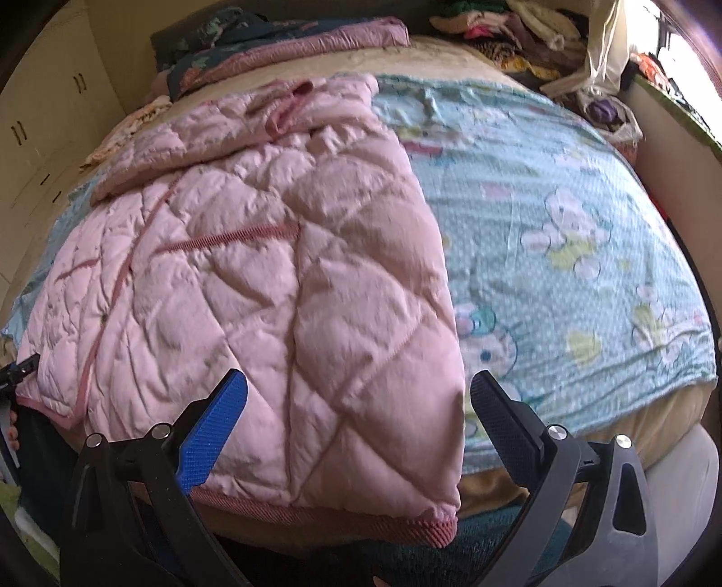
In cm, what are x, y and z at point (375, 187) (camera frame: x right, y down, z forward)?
(1.1, -7.8, 18.6)

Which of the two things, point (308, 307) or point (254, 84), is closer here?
point (308, 307)

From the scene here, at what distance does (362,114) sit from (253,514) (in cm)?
38.2

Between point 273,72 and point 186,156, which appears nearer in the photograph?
point 186,156

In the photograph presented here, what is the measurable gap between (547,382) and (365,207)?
16.3cm

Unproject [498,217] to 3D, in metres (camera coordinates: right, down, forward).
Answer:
(0.115, -0.066, 0.203)

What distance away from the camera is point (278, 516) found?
10.4 cm

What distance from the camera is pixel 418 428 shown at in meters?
0.101

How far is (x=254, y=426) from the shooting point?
0.117 meters

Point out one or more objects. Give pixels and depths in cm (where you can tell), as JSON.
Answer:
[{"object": "rolled quilt", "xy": [289, 44]}, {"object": "hem", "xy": [338, 519], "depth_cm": 9.7}, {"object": "light blue cartoon-print blanket", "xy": [564, 235], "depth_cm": 19.1}]

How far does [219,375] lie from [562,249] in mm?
262

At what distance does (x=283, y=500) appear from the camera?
10.6 centimetres

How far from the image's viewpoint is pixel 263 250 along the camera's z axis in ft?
0.562

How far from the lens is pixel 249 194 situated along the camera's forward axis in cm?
20.8

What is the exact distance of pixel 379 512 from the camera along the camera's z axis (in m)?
0.088

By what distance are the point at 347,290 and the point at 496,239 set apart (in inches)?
4.99

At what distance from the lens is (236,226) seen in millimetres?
188

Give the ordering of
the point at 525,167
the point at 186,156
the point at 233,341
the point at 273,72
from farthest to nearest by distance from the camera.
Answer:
the point at 273,72
the point at 186,156
the point at 525,167
the point at 233,341
